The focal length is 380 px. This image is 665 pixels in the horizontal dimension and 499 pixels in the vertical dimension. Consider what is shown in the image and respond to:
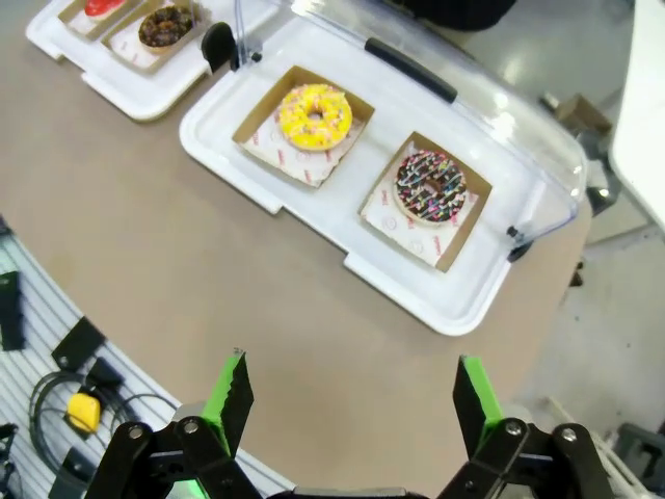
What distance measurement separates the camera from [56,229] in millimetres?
427

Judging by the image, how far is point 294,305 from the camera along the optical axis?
1.457 ft

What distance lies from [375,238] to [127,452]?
0.401 meters

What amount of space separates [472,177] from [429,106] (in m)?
0.127

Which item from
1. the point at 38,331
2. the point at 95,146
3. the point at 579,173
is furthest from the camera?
the point at 38,331

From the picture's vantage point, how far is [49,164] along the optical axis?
0.440 metres

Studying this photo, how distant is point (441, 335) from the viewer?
455 mm

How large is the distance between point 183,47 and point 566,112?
5.786ft

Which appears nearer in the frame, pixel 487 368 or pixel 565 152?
pixel 565 152

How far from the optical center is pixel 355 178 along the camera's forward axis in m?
0.474

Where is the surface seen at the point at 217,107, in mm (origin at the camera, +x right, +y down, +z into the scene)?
(-157, -203, 464)

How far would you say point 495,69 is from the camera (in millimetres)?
1646

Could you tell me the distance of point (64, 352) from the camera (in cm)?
51.3

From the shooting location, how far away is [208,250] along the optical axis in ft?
1.460

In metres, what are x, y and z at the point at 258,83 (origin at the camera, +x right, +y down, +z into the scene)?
(-0.107, -0.246, 0.485)

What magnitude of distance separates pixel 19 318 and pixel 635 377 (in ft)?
7.547

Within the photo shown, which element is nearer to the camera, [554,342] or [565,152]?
[565,152]

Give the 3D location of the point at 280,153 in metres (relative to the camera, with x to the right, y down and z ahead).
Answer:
(-0.069, -0.135, 0.469)

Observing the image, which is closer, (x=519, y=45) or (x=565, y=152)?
(x=565, y=152)

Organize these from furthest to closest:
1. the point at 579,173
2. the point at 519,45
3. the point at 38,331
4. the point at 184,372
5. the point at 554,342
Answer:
the point at 519,45 > the point at 554,342 > the point at 38,331 > the point at 184,372 > the point at 579,173

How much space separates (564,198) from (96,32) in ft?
2.345

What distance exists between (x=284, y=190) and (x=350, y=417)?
29.0cm

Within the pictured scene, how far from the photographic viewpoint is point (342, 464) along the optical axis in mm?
414
